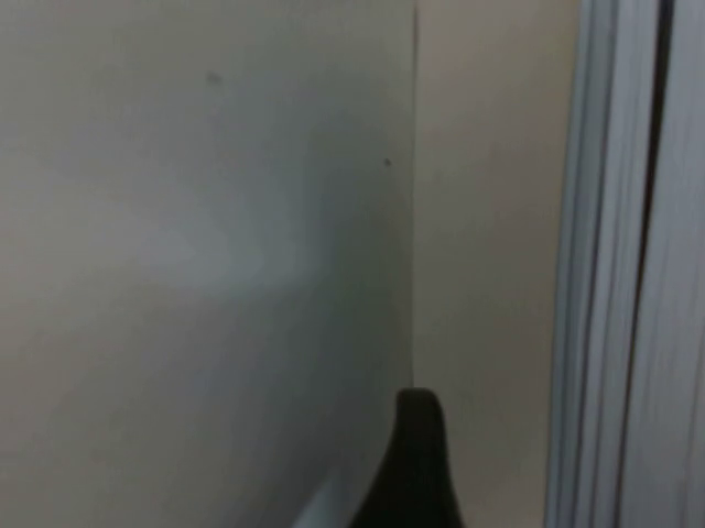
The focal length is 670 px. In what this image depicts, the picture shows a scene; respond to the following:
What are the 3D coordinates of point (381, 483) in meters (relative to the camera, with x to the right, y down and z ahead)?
(0.004, 0.025, 0.083)

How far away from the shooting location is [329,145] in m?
0.120

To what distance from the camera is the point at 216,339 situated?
101 mm

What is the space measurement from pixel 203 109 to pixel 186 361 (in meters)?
0.037

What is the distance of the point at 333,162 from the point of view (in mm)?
121

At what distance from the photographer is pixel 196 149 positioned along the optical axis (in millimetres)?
96

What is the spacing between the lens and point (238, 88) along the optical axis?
10.1 cm

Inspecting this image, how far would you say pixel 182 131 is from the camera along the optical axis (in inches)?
3.70

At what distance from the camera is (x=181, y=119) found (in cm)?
9.4

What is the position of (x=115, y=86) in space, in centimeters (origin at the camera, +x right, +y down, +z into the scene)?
(-3.0, -2.5, 8.6)

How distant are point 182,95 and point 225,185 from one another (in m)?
0.014

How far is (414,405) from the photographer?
106 millimetres

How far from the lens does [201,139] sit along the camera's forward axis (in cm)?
9.7

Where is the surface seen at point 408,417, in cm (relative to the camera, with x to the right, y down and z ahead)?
(0.9, 2.1, 10.0)
